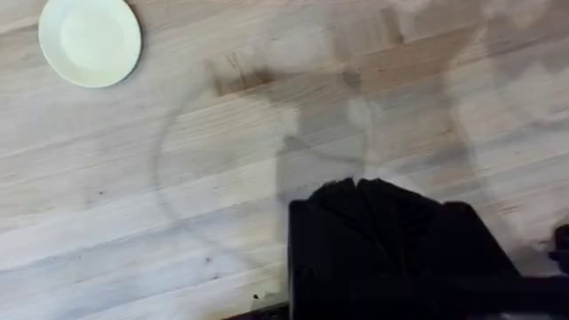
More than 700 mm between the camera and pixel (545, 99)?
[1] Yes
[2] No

2

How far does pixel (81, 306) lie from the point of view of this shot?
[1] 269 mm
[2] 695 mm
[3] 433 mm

3

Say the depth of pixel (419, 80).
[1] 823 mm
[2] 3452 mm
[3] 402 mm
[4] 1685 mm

3

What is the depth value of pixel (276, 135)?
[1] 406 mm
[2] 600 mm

1

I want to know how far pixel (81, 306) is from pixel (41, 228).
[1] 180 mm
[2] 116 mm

2

